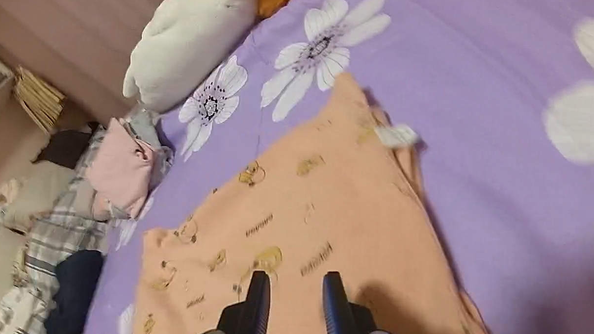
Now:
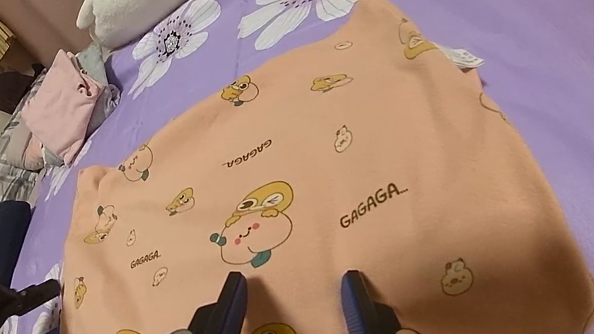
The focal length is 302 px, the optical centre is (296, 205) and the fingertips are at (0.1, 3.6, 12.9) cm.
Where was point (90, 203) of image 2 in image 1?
[155, 258]
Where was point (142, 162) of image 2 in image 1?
[190, 230]
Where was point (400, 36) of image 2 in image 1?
[356, 122]
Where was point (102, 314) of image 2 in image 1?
out of view
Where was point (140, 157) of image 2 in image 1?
[188, 226]
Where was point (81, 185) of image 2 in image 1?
[147, 243]
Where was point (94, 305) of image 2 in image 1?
out of view
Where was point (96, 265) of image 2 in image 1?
[161, 305]
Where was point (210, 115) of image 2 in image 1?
[233, 194]
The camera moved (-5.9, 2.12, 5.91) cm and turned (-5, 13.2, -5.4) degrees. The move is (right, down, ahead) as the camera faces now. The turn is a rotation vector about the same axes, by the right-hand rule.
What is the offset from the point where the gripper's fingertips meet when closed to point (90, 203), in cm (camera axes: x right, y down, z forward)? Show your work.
Match in image 1: (155, 258)
Lens distortion: too large to triangulate
Estimated depth ≈ 24.4 cm
Right of the camera ≈ -20.0 cm
Down from the camera ≈ -0.2 cm
From the fingertips = (right, down, depth) - fingertips = (-20.0, -0.2, 24.4) - (0.1, 3.6, 12.9) = (-20.1, -3.8, 11.5) cm
Between the fingers? no
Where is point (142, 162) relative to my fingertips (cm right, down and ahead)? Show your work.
Match in image 1: (190, 230)
Lens distortion: too large to triangulate
Estimated depth ≈ 21.6 cm
Right of the camera ≈ -12.2 cm
Down from the camera ≈ -3.4 cm
From the fingertips = (right, down, depth) - fingertips = (-12.2, -3.4, 21.6) - (0.1, 3.6, 12.9) = (-12.3, -7.0, 8.7) cm
Between the fingers? no
